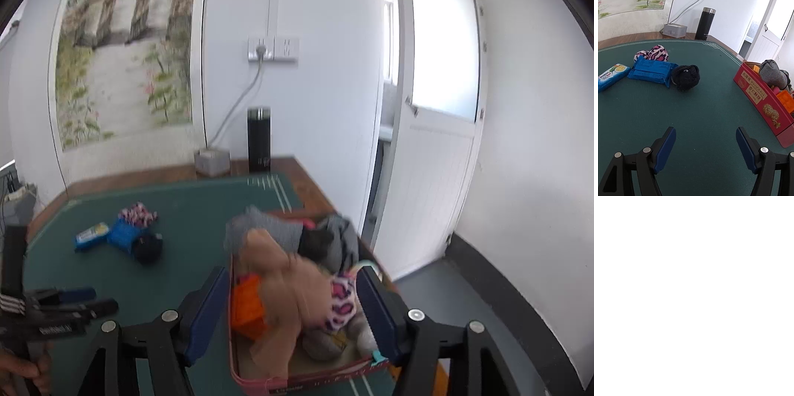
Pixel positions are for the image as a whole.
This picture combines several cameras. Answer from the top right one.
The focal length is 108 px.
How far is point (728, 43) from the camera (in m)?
0.809
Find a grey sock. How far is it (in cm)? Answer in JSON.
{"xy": [772, 75], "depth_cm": 20.3}
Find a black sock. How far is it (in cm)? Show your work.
Position in the image: (686, 77)
Opposite edges: (671, 80), (699, 75)
Size in the image = √((699 - 671)² + (80 - 75)²) = 28 px
Real size ≈ 5.5 cm
Distance = focal length · real size / size in the image = 108 · 5.5 / 28 = 21.2 cm
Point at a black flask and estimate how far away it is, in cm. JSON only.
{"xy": [705, 24], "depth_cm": 47.2}
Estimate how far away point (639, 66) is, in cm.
19.3
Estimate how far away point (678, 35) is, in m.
0.455
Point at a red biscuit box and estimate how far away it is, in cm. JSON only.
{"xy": [765, 99], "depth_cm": 22.1}
